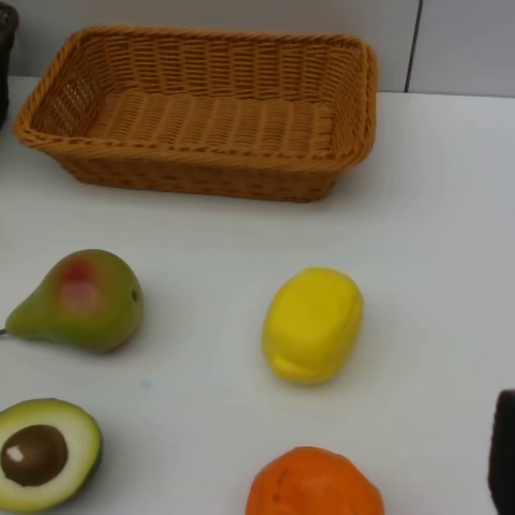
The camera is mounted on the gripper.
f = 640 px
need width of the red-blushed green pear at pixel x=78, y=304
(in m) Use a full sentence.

The breadth of the red-blushed green pear at pixel x=78, y=304 is about 0.076 m.

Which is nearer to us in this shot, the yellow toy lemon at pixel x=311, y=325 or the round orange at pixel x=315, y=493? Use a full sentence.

Measured from the camera, the closer of the yellow toy lemon at pixel x=311, y=325 and the round orange at pixel x=315, y=493 is the round orange.

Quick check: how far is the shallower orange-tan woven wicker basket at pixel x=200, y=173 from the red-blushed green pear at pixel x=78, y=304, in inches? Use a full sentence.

The shallower orange-tan woven wicker basket at pixel x=200, y=173 and the red-blushed green pear at pixel x=78, y=304 sit about 6.6 in from each other.

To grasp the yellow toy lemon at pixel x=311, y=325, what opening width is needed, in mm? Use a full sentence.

To grasp the yellow toy lemon at pixel x=311, y=325, the gripper must open about 60 mm.

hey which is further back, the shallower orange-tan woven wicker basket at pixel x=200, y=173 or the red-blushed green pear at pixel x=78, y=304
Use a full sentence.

In this photo, of the shallower orange-tan woven wicker basket at pixel x=200, y=173 and the red-blushed green pear at pixel x=78, y=304, the more distant one is the shallower orange-tan woven wicker basket.

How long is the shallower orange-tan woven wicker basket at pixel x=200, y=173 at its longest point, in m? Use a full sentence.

In the real world, the longest dimension of the shallower orange-tan woven wicker basket at pixel x=200, y=173 is about 0.296 m.

